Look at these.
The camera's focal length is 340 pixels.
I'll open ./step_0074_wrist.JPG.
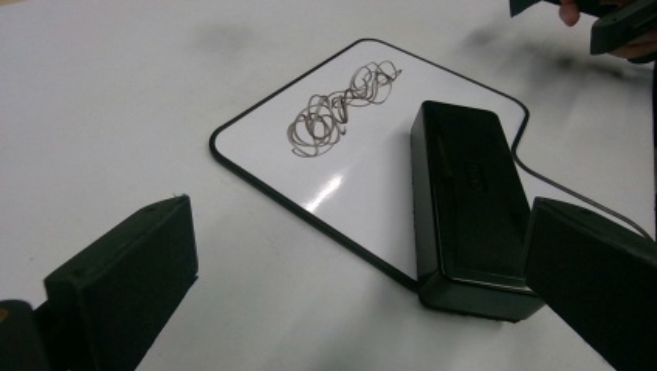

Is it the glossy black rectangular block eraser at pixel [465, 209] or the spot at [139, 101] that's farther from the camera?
The spot at [139, 101].
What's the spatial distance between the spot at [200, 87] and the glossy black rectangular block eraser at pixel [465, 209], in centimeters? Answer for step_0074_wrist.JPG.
19.9 centimeters.
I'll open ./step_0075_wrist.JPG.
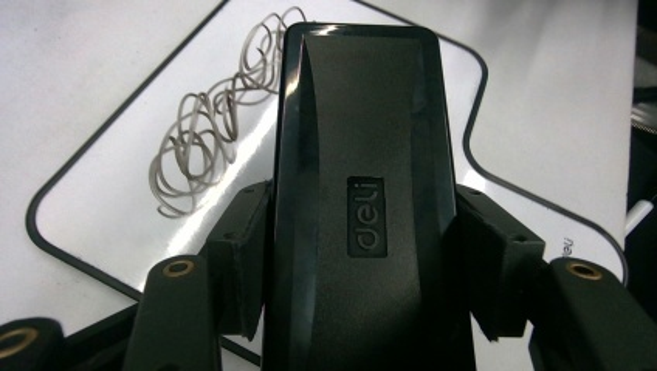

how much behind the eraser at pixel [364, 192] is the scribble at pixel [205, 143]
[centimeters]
8.2 centimeters.
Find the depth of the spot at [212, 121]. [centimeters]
16.6 centimeters.
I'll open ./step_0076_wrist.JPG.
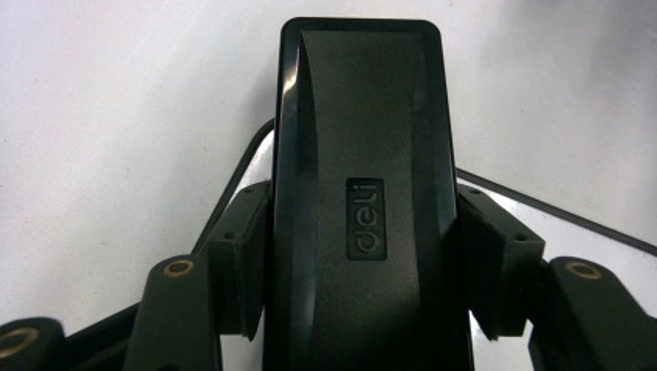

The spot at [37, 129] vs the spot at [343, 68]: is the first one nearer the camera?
No.
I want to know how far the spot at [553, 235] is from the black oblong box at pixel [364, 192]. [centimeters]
7.9 centimeters.
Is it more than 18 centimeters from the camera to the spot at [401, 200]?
No.
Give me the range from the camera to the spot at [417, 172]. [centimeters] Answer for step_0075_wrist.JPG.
8.1 centimeters.
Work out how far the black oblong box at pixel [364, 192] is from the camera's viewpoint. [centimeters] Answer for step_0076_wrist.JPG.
7.9 centimeters.
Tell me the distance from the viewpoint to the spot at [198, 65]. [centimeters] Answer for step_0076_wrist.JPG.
13.8 centimeters.
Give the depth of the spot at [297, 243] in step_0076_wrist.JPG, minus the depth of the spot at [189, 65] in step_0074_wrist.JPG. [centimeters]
-18.6 centimeters.
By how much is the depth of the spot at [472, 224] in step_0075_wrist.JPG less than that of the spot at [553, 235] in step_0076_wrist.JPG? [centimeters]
4.0 centimeters.
